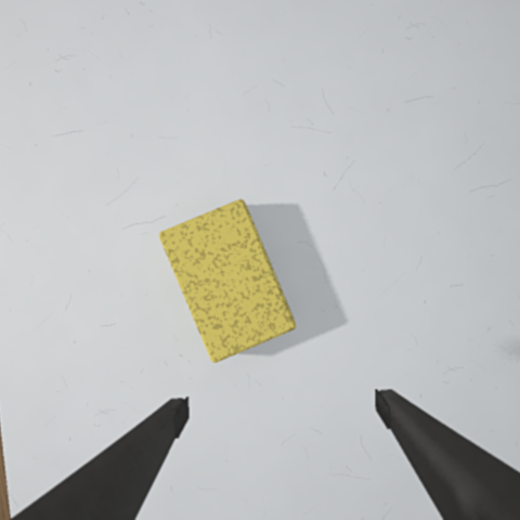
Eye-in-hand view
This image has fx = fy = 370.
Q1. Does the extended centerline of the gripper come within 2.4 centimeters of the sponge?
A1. no

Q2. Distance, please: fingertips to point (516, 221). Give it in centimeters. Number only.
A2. 23.2

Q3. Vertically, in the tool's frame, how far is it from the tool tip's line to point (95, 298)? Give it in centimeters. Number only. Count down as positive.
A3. -2.4

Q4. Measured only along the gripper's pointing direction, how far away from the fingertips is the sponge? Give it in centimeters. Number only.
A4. 10.1

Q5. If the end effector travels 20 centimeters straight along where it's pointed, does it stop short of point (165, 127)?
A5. no

